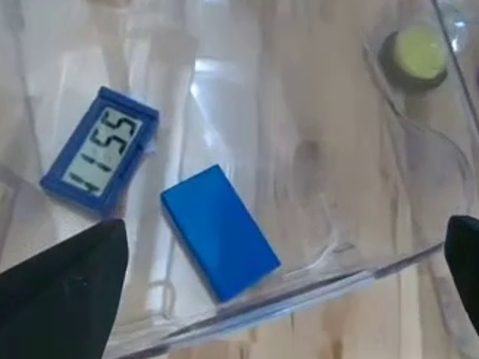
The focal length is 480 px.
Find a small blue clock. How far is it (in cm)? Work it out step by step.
Location: (99, 150)
Opposite edges: (73, 205), (128, 96)
Size in the image = √((128 − 73)² + (205 − 96)²) = 122 px
Real size ≈ 6.4 cm
Depth = focal length × real size ÷ size in the image = 480 × 6.4 ÷ 122 = 25.2 cm
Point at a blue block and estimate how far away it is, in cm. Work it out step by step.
Location: (221, 230)
Opposite edges: (186, 180), (250, 287)
Size in the image = √((250 − 186)² + (287 − 180)²) = 125 px
Real size ≈ 6.1 cm
Depth = focal length × real size ÷ size in the image = 480 × 6.1 ÷ 125 = 23.4 cm
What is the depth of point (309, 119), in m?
0.292
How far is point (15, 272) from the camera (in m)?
0.076
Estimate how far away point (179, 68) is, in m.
0.289
